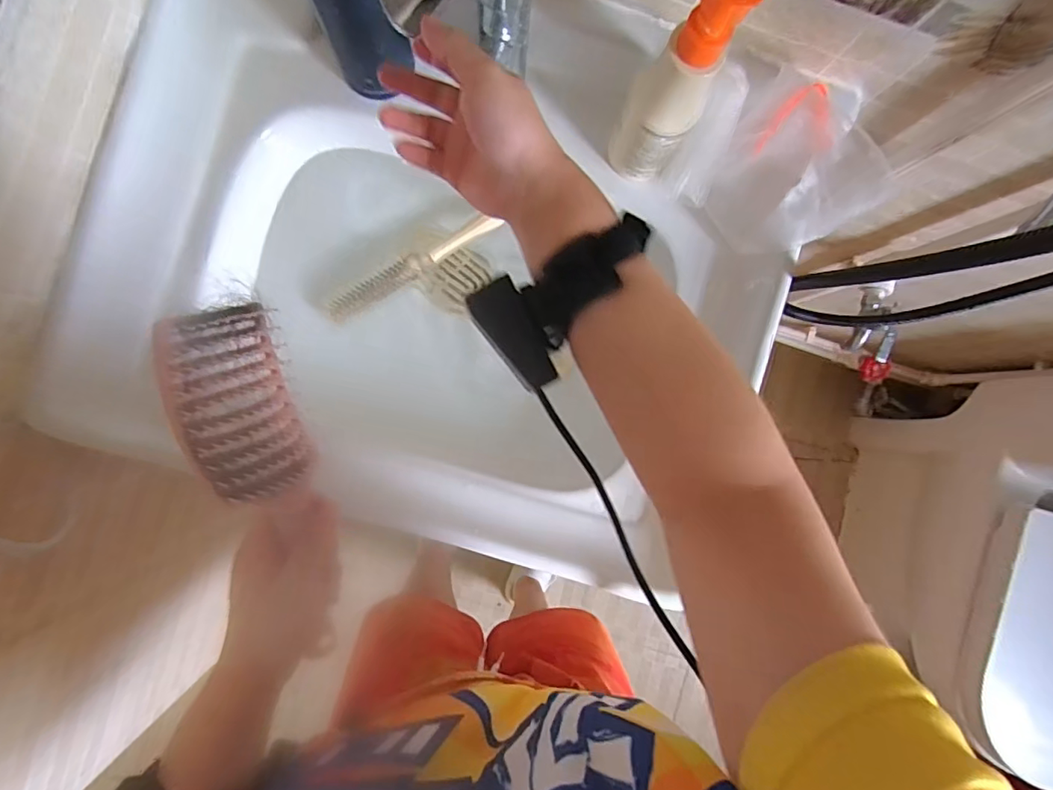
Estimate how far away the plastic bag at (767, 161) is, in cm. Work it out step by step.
Opposite edges: (669, 185), (891, 185)
Actual span ≈ 19.0 cm
Apparent span = 891 − 669 = 222 px
Focal length ≈ 530 px
Depth = focal length × actual span ÷ apparent span = 530 × 19.0 ÷ 222 = 45.4 cm
